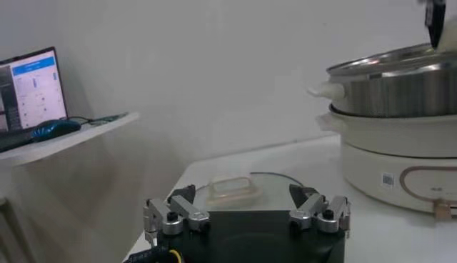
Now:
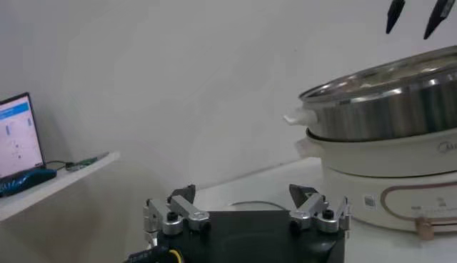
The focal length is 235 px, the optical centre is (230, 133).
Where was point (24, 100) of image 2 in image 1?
[50, 54]
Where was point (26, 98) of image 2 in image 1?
[51, 52]
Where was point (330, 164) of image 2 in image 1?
[350, 139]
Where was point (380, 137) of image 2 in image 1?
[410, 115]
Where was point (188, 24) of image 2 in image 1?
out of view
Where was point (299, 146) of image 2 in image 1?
[321, 121]
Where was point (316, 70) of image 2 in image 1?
[345, 47]
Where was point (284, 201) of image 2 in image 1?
[299, 175]
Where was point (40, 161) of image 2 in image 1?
[64, 115]
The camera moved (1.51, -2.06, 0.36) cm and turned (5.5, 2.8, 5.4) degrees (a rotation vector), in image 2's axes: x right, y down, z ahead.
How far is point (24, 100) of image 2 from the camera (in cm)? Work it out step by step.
Match in image 1: (50, 54)
Lens distortion: small
Without the rotation = (50, 54) rotated by (-5.5, -2.8, -5.4) degrees = (30, 94)
Disparity in x = 30 - 24 = 6 px, too small to triangulate
Depth by eye ≈ 69.8 cm
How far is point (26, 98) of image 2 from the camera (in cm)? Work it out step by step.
Match in image 1: (51, 52)
Lens distortion: small
Without the rotation = (51, 52) rotated by (-5.5, -2.8, -5.4) degrees = (31, 92)
Disparity in y = 92 - 98 = -6 px, too small to triangulate
Depth by eye ≈ 69.8 cm
